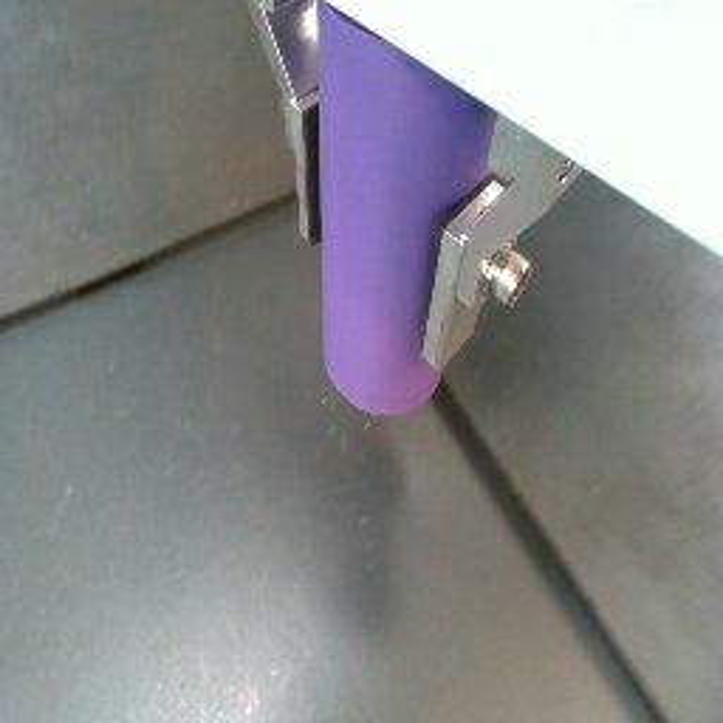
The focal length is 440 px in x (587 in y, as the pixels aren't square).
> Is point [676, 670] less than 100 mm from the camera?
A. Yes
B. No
B.
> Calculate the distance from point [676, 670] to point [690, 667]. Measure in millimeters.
4 mm
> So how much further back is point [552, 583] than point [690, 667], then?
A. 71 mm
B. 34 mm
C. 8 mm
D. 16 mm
B.
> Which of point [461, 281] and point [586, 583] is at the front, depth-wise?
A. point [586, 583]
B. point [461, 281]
B.
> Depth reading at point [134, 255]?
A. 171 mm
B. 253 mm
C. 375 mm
B.
